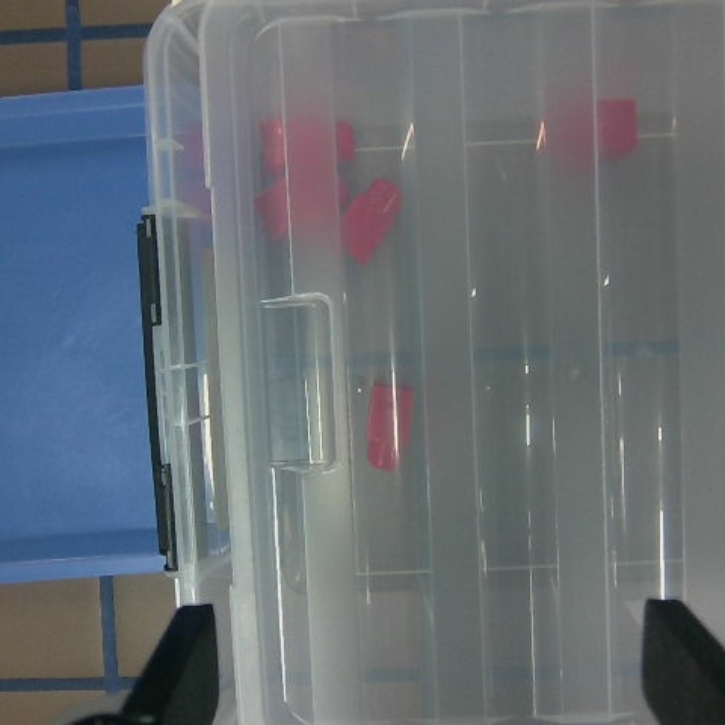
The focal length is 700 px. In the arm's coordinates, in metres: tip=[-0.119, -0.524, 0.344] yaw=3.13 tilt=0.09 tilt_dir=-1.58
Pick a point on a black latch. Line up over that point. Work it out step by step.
Black latch: pixel (156, 391)
Spot straight below the gripper: (393, 433)
Offset right in the image ≈ -0.113 m
Offset up in the image ≈ 0.043 m
Image right, in the arm's axes = (cos(yaw), sin(yaw)) = (cos(3.13), sin(3.13)) = (-1.000, 0.012)
Image up, in the arm's axes = (-sin(yaw), cos(yaw)) = (-0.012, -1.000)
Move = offset right × image right + offset up × image up = -0.113 × (-1.000, 0.012) + 0.043 × (-0.012, -1.000) = (0.112, -0.044) m
Target = tip + move = (-0.119, -0.524) + (0.112, -0.044) = (-0.007, -0.568) m
Length of the move = √(0.112² + (-0.044)²) = 0.120 m
Already lined up (within 0.02 m)? 0.120 ≥ 0.02, so no
